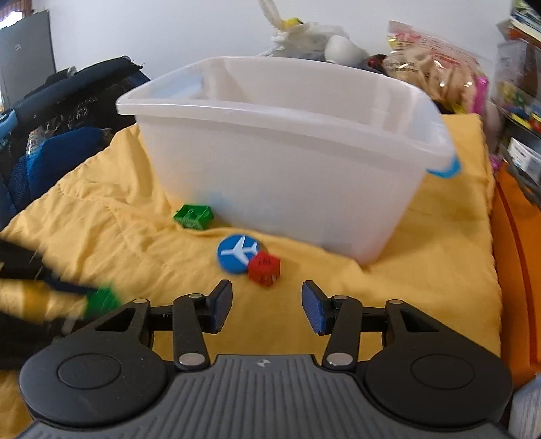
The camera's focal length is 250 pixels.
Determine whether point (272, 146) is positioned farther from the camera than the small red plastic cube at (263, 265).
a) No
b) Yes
a
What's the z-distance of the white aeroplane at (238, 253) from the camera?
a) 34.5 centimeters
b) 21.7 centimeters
b
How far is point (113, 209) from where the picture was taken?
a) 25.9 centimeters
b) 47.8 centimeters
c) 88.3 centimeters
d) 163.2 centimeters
a
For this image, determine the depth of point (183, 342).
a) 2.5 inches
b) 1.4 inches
a
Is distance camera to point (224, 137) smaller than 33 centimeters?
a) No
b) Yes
b
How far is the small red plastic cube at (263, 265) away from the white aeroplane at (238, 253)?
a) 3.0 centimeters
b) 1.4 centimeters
a
